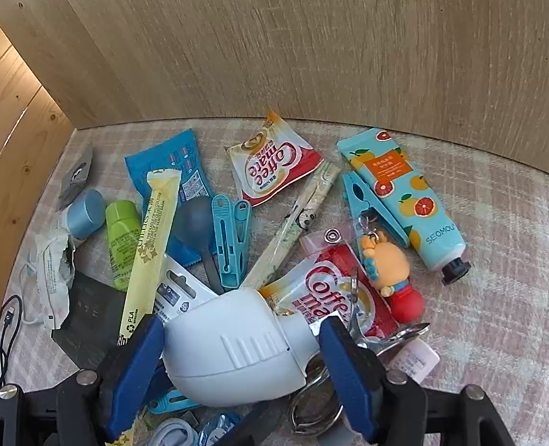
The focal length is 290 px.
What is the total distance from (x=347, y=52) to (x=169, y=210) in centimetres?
14.3

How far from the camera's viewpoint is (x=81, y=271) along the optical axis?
0.739 feet

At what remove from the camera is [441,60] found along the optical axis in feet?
0.401

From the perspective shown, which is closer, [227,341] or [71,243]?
[227,341]

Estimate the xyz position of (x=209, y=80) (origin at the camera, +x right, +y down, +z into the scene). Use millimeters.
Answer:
(-47, -111, 202)

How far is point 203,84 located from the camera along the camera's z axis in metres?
0.208

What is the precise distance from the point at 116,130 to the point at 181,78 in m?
0.139

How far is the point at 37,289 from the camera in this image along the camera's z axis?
24.5 cm

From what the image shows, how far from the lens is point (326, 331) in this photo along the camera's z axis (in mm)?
105

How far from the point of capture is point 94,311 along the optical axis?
0.568ft

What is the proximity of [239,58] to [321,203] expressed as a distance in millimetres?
112

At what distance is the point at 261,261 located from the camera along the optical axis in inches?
6.58

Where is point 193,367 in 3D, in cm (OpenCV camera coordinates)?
(-3.1, 5.7, 10.2)

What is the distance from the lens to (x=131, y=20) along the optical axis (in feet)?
0.539

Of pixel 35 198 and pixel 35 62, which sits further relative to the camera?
pixel 35 198

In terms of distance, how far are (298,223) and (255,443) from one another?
0.120 metres

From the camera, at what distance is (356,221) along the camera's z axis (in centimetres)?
15.3

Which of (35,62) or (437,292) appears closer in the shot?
(437,292)

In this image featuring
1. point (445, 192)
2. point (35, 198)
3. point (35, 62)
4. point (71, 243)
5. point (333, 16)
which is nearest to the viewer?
point (333, 16)

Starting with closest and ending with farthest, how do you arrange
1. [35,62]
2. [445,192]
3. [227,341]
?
1. [227,341]
2. [445,192]
3. [35,62]

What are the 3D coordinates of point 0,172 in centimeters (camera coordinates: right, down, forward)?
(-36.8, -8.0, 26.1)

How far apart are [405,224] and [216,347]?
109 millimetres

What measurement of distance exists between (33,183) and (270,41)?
0.370 m
